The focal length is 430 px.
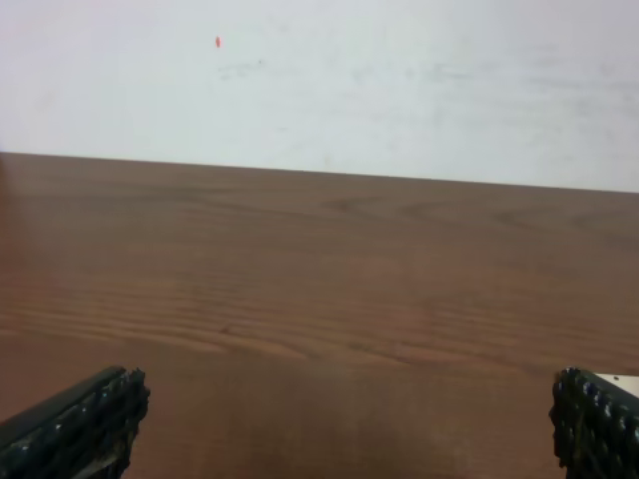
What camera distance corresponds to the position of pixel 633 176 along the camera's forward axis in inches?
22.29

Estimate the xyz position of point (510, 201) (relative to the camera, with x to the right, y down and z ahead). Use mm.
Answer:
(251, -50, 551)

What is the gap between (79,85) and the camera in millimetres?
606

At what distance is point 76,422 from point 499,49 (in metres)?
0.570

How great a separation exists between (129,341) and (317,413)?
159mm

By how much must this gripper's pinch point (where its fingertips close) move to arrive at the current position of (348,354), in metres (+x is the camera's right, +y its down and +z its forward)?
(0.016, 0.053, 0.230)

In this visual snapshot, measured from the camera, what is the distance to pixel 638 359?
0.316 meters

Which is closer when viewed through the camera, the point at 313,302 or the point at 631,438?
the point at 631,438

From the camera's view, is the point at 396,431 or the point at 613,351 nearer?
the point at 396,431

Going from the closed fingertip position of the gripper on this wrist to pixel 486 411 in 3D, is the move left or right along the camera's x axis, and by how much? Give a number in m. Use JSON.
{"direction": "right", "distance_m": 0.106}

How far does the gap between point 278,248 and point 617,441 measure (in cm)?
39.2

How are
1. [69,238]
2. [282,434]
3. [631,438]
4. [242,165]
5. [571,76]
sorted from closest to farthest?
[631,438] < [282,434] < [69,238] < [571,76] < [242,165]

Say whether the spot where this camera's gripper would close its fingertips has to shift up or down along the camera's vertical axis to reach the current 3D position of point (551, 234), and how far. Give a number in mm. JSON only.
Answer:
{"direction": "up", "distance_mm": 39}

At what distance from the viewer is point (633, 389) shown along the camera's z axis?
0.281 metres

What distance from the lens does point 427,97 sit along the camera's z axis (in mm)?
551

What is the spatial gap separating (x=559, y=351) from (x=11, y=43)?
73.3cm

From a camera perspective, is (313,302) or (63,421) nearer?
(63,421)

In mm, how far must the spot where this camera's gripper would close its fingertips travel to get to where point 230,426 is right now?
208

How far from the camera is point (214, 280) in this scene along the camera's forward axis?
40.7 cm

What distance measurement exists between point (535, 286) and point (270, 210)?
30.1 cm

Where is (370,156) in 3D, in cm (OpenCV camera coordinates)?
(7.2, -11.6, 60.1)

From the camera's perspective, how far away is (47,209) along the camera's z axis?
0.525m

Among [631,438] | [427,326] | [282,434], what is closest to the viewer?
[631,438]

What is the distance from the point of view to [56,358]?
32.5 cm

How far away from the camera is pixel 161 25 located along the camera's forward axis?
0.553m

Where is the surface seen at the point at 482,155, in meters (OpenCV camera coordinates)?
(0.224, -0.116, 0.579)

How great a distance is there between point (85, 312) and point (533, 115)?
1.802ft
